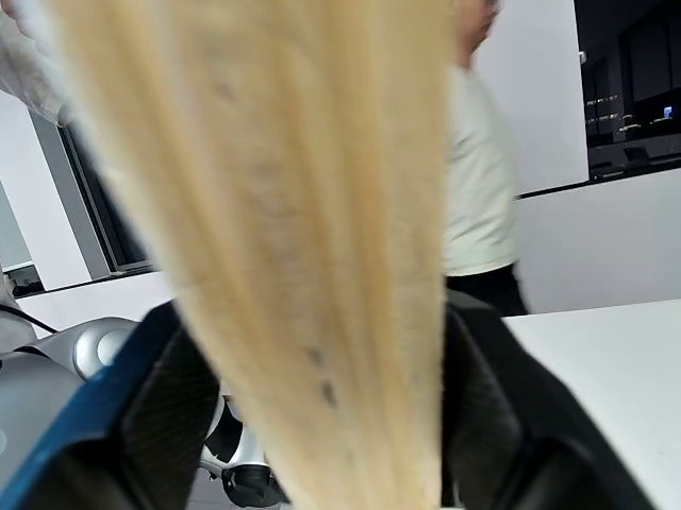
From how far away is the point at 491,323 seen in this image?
0.065 meters

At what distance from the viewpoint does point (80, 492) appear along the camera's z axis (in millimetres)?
48

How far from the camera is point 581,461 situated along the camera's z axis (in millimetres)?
48

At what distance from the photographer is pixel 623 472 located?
0.047 m

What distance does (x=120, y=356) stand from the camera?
0.200 feet

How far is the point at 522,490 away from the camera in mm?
56

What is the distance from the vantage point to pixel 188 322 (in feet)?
0.209

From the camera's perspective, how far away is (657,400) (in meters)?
0.440

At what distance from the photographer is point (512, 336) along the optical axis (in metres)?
0.063
